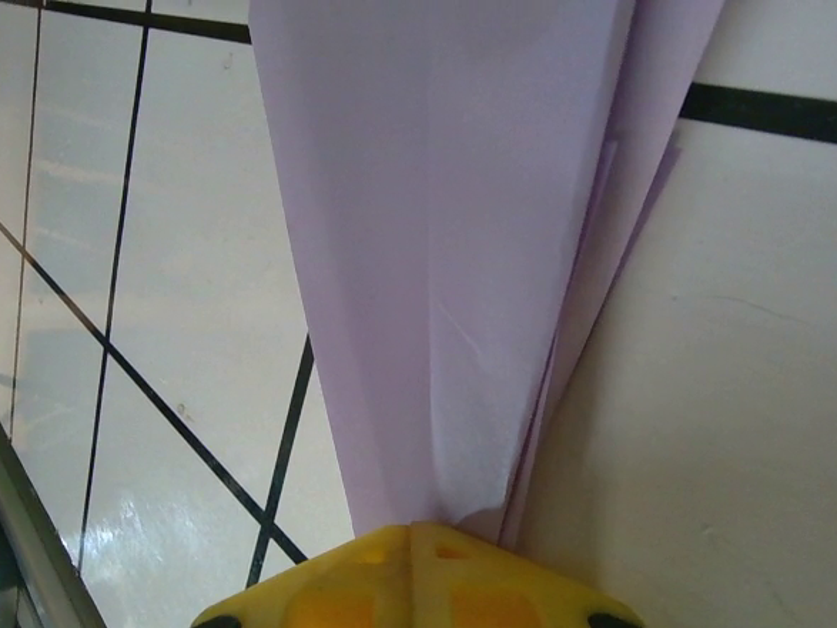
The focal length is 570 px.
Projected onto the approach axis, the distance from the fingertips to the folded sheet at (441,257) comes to 1.7 cm.
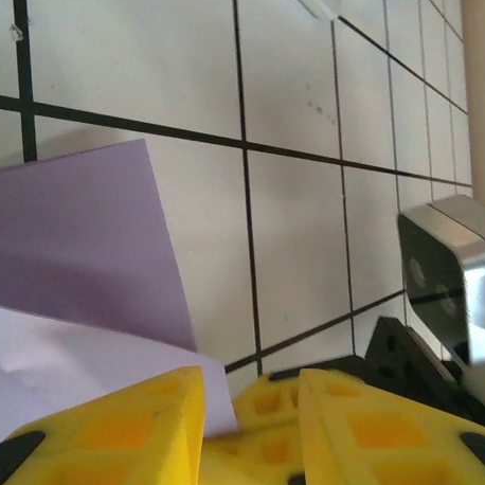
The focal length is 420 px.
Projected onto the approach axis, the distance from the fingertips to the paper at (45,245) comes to 4.1 cm.
